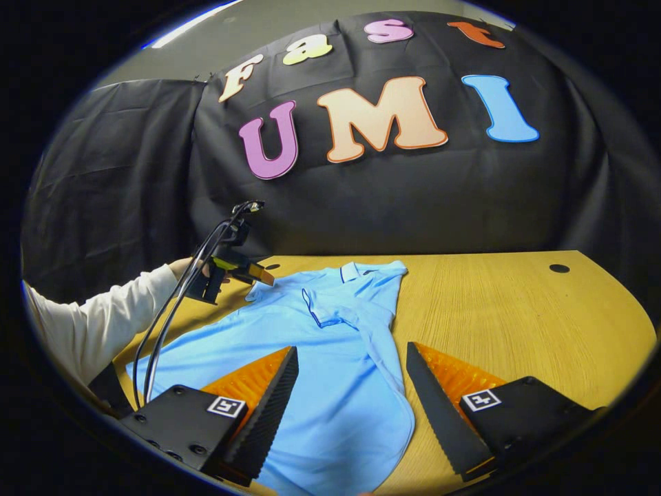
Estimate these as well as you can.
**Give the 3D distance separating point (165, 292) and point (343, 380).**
37.3 cm

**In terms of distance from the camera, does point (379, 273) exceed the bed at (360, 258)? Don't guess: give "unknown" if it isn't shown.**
unknown

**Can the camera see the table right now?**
Yes

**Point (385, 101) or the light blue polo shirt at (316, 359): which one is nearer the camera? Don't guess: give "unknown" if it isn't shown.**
The light blue polo shirt at (316, 359)

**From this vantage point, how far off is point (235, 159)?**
76.0 cm

